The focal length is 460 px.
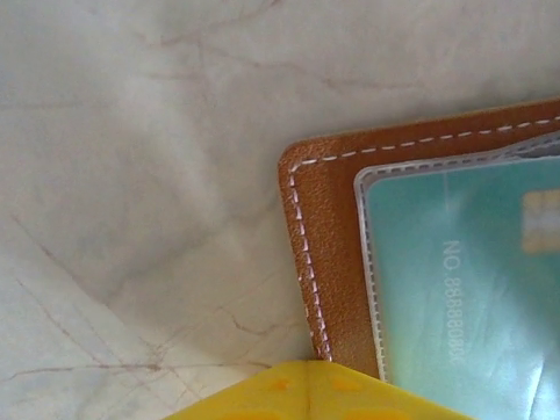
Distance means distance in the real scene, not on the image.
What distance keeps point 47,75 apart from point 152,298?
0.041m

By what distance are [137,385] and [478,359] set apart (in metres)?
0.069

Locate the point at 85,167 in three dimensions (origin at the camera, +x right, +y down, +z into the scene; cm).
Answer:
(-3.1, -0.7, 7.4)

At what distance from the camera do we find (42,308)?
8.4cm

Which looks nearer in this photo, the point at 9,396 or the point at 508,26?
the point at 508,26

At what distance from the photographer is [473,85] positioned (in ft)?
0.233

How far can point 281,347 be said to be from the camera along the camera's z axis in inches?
3.55

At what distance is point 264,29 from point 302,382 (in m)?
0.058

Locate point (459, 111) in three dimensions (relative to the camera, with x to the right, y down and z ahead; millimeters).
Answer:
(29, -16, 72)

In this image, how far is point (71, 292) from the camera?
83 mm

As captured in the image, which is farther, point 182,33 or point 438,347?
point 438,347

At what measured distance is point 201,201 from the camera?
7.7 centimetres

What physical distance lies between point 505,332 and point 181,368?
0.214 ft

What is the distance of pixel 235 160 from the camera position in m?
0.074

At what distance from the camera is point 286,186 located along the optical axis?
76 mm

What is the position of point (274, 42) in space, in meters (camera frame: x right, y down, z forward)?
(-0.001, -0.025, 0.067)

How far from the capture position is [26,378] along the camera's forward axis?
0.090m

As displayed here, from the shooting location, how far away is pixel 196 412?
0.229 ft

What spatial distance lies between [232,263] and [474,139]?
4.6cm

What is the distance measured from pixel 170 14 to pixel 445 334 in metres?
0.074
